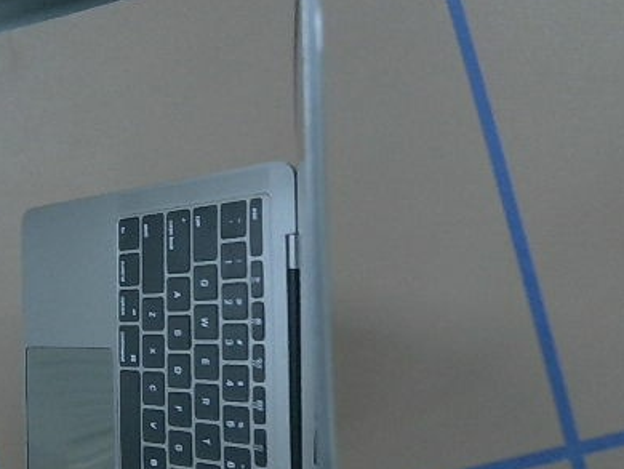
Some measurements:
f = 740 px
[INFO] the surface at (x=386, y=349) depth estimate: 529mm
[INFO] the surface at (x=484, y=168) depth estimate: 543mm
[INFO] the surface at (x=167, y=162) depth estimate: 543mm
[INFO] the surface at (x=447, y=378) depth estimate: 526mm
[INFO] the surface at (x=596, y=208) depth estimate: 545mm
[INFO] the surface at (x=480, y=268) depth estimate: 538mm
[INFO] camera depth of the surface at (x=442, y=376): 526mm
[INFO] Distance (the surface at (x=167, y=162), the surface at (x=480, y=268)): 239mm
